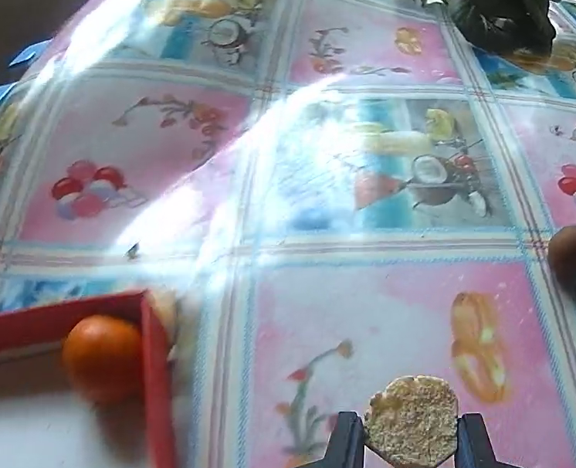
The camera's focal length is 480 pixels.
(1) Need the closer of the surface at (406, 103) and the surface at (344, 320) to the camera. Reply in plain English.
Solution: It's the surface at (344, 320).
(2) Between the surface at (462, 364) and the surface at (301, 163), which is further from where the shot was taken? Reply in plain English.
Solution: The more distant is the surface at (301, 163).
(3) The surface at (223, 396) closer than the surface at (89, 173)?
Solution: yes
